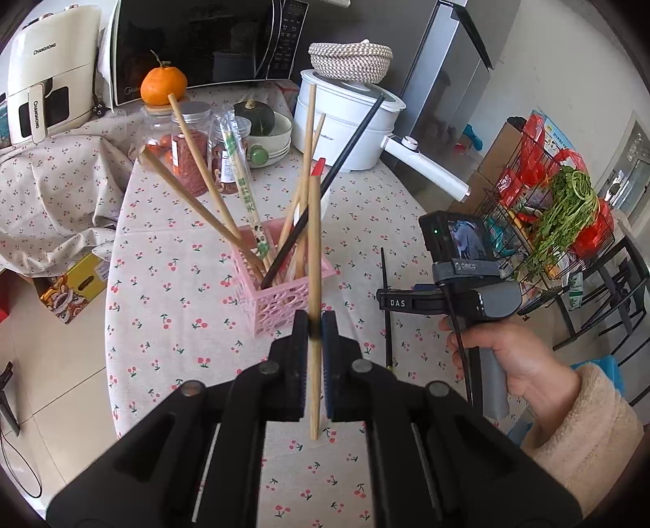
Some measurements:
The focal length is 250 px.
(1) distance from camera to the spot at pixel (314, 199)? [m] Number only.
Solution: 0.149
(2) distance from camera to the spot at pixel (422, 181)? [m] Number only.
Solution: 1.135
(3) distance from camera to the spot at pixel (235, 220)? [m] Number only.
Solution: 0.357
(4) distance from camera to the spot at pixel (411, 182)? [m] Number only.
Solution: 0.996
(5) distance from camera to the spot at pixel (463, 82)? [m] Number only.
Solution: 0.604
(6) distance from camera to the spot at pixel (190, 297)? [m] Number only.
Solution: 0.266
